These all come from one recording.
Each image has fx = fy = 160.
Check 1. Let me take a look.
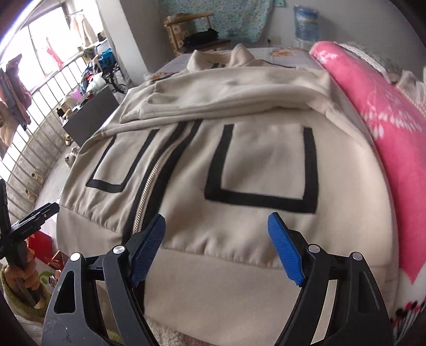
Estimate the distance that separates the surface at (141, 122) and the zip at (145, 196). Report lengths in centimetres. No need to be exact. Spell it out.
Seventeen centimetres
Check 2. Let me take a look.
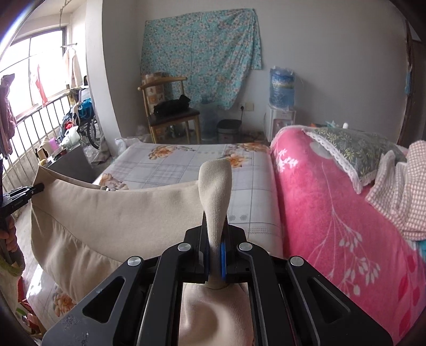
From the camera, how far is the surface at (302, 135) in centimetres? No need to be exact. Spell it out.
Forty-nine centimetres
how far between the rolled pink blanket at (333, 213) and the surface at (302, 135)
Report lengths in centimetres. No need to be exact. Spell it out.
Thirty-two centimetres
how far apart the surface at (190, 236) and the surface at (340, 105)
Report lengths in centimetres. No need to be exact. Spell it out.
Two hundred eight centimetres
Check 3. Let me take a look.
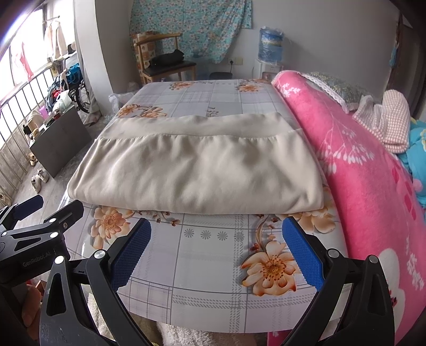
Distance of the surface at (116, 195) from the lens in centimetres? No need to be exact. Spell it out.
Twenty-four centimetres
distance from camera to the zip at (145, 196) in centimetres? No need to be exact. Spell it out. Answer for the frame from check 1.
Seventeen centimetres
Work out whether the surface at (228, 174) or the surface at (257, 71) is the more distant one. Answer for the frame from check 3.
The surface at (257, 71)
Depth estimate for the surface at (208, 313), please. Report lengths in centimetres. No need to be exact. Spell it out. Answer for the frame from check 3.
Fifteen centimetres
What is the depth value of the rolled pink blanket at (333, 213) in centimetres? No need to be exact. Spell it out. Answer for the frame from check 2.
Twenty-five centimetres
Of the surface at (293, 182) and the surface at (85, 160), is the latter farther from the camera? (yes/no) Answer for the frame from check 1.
Yes
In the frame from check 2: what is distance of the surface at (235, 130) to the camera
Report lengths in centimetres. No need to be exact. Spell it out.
One hundred forty-five centimetres
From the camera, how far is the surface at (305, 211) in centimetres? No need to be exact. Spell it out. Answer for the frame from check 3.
Twenty-three centimetres
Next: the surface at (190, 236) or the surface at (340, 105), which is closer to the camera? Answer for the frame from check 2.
The surface at (190, 236)
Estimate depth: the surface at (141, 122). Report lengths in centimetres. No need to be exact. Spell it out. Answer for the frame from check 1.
Twenty-seven centimetres
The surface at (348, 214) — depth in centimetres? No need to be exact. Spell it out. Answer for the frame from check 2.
Twenty-five centimetres
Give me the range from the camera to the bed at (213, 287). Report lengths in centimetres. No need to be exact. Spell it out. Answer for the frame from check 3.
Eighteen centimetres
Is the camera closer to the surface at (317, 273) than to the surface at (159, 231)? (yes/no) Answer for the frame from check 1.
Yes
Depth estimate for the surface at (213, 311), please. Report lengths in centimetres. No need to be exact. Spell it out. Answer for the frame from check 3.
Sixteen centimetres
